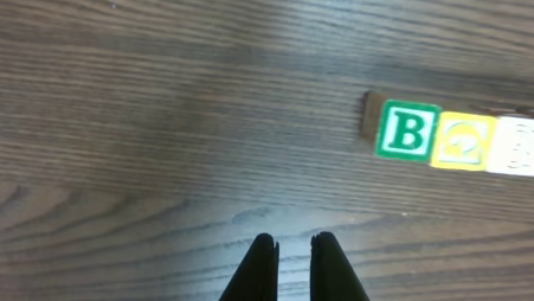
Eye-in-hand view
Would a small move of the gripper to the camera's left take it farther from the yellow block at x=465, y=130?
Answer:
yes
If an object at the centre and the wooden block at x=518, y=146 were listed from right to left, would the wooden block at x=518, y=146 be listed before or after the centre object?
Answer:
before
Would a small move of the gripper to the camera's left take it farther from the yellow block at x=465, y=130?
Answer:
yes
